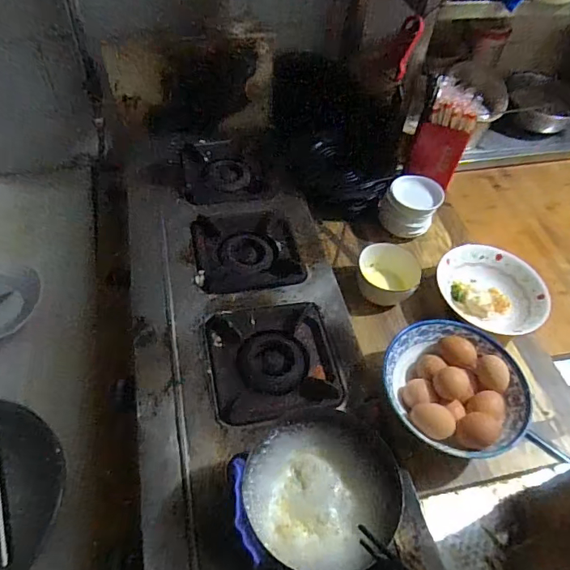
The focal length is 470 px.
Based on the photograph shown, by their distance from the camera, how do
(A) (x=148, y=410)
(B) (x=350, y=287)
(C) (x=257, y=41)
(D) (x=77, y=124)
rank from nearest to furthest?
(A) (x=148, y=410) → (B) (x=350, y=287) → (C) (x=257, y=41) → (D) (x=77, y=124)

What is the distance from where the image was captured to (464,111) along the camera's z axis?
2.719 feet

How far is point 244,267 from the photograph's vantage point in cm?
76.2

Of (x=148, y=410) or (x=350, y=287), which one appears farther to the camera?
(x=350, y=287)

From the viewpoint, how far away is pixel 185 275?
2.410ft

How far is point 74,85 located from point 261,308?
67.2 cm

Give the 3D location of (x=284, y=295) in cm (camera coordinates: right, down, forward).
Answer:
(-0.1, 1.7, 73.6)

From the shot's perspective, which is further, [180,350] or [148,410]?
[180,350]

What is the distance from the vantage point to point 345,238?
2.861 ft

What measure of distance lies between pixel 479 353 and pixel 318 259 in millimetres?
287

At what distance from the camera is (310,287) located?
0.750 meters

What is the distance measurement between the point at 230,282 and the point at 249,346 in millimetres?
117

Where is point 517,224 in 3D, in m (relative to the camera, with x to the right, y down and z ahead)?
(0.487, -0.126, 0.978)

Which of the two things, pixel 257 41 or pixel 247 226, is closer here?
pixel 247 226

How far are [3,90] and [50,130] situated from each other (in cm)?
11.0

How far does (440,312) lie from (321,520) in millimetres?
395

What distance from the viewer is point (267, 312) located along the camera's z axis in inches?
28.06

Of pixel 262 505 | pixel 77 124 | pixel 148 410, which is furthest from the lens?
pixel 77 124

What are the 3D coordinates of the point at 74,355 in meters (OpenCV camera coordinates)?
(-0.404, 0.135, 0.898)

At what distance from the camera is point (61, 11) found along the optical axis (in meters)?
0.901

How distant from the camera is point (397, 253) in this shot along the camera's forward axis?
845 millimetres

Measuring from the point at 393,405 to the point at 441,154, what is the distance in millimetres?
519

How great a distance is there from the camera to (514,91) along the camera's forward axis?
1.157 m
